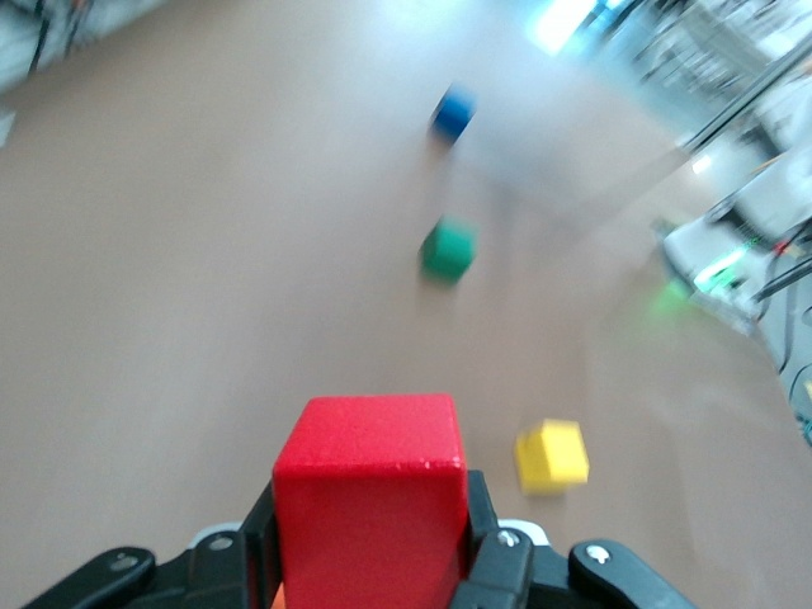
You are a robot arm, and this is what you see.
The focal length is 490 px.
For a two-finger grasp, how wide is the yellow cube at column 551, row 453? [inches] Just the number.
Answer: 2.8
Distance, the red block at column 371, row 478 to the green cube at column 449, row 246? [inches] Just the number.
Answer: 19.1
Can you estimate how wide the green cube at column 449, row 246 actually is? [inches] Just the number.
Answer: 2.4
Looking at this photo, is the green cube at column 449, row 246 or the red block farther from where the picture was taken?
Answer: green cube
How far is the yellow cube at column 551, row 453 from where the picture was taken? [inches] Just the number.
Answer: 18.9
